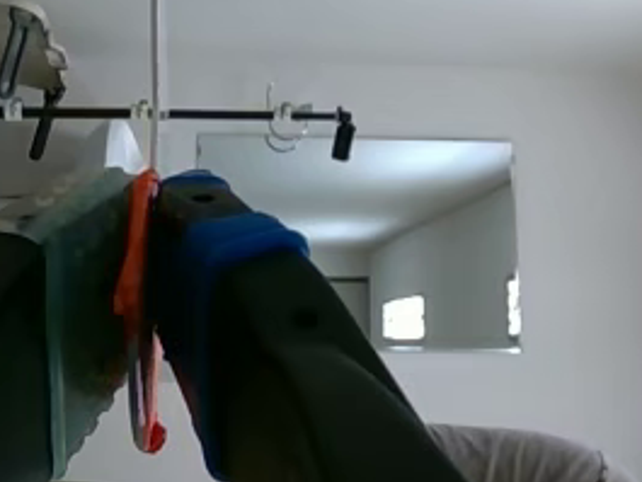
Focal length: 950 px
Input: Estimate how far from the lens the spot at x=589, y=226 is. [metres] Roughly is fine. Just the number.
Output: 2.60
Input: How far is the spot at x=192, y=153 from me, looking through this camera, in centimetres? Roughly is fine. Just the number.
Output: 258
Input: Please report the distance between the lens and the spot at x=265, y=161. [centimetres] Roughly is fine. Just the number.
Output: 270
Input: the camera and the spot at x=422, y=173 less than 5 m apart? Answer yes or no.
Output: Yes
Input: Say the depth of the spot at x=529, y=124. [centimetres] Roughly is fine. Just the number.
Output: 262
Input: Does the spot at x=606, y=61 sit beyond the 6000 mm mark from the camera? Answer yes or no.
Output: No
